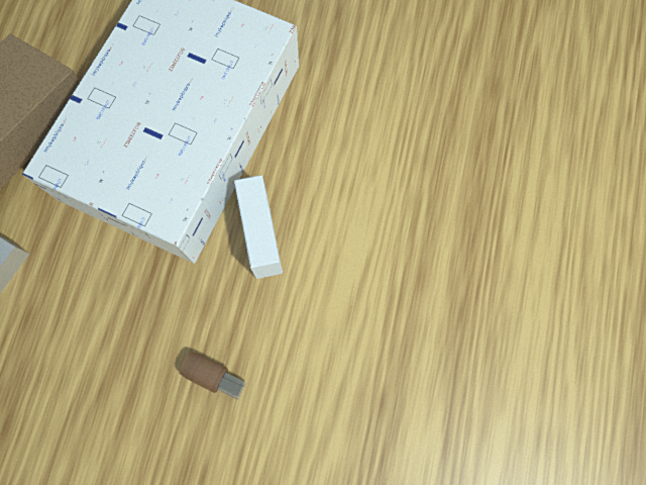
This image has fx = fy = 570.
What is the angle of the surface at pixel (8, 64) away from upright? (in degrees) 80
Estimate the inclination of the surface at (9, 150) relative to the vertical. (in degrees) 0
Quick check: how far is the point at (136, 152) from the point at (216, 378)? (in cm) 15.1
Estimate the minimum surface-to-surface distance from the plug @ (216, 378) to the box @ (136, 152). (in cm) 6.0
